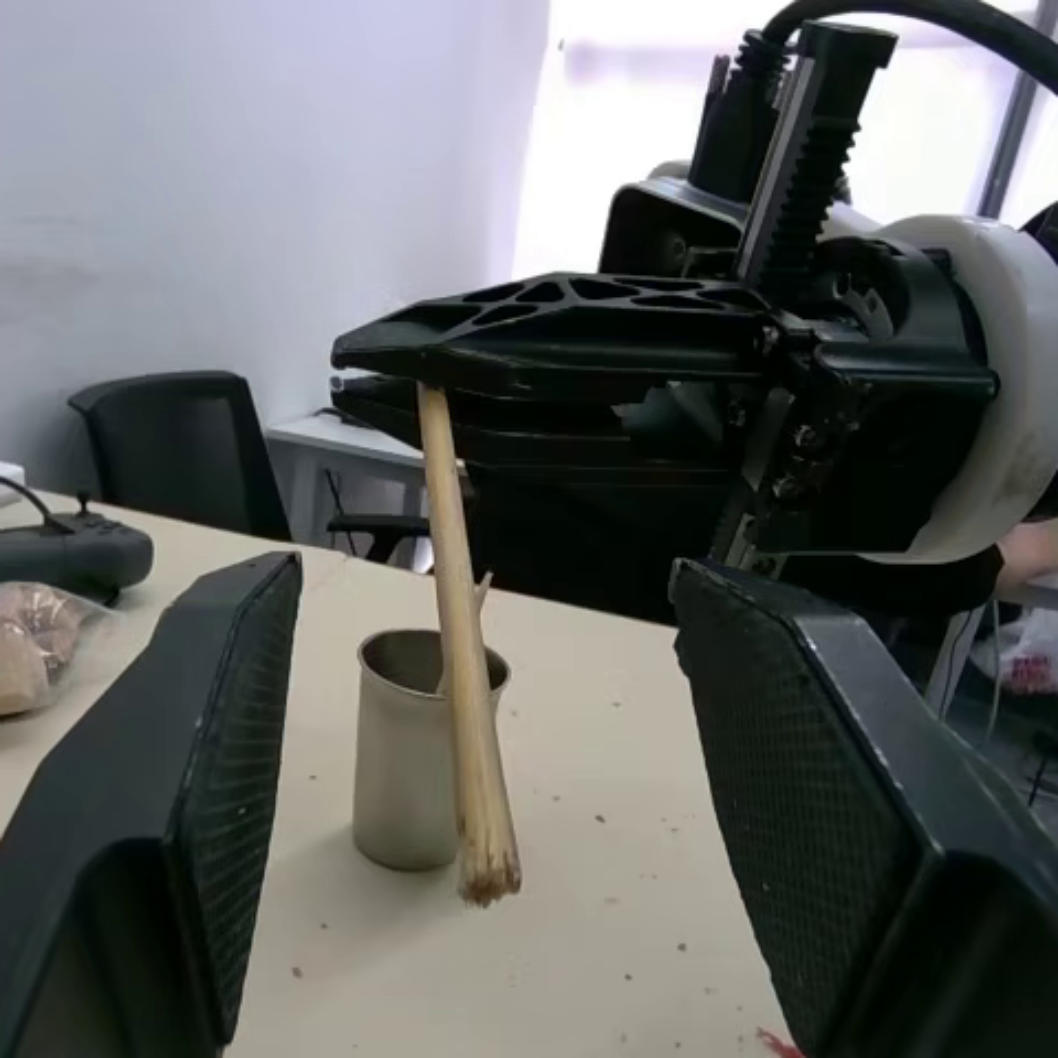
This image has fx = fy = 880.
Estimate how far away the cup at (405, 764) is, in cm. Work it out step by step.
True span ≈ 10.4 cm
Opposite edges: (405, 631), (405, 869)
Span in the image = 869 - 631 = 238 px
Depth = focal length * true span / span in the image = 880 * 10.4 / 238 = 38.5 cm
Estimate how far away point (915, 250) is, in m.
0.148
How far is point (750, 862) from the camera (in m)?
0.080
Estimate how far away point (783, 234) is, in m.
0.149
